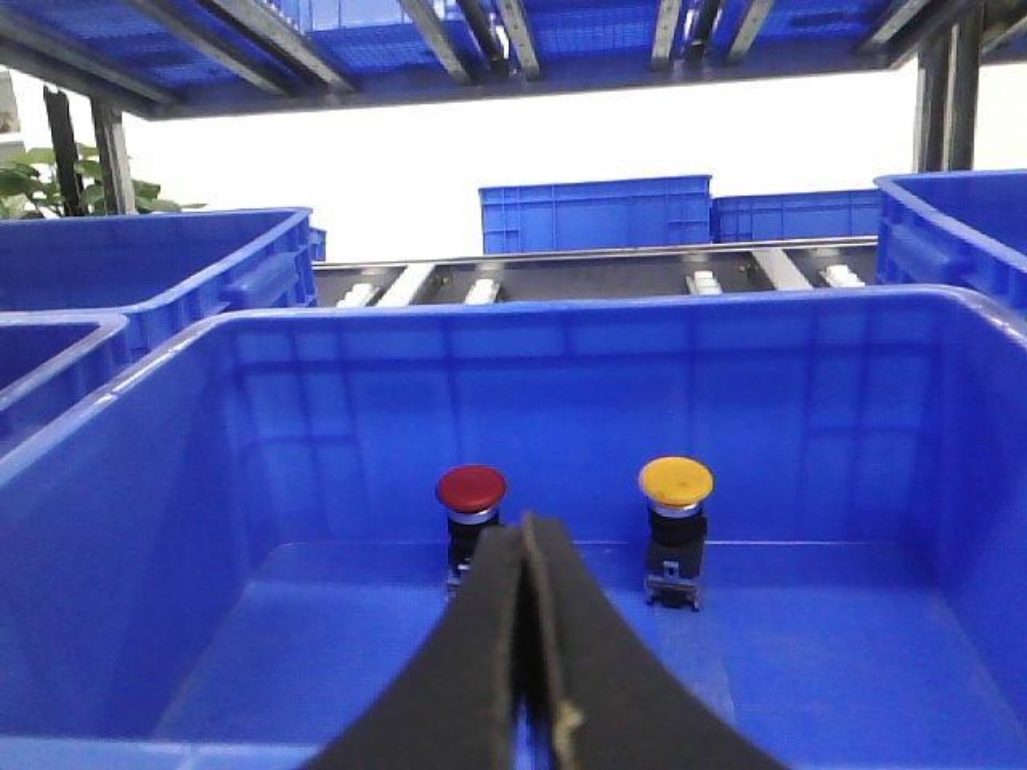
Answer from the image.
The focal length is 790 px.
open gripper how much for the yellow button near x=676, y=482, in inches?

It measures about 1.5 in.

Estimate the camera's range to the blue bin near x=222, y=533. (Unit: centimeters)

The blue bin near x=222, y=533 sits about 45.8 cm away.

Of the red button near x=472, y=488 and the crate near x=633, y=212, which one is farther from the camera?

Farther: the crate

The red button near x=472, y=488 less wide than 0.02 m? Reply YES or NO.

NO

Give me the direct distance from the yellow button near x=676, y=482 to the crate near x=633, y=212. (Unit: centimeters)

They're about 114.0 cm apart.

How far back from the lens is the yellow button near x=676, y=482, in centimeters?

Close to 41.7 cm.

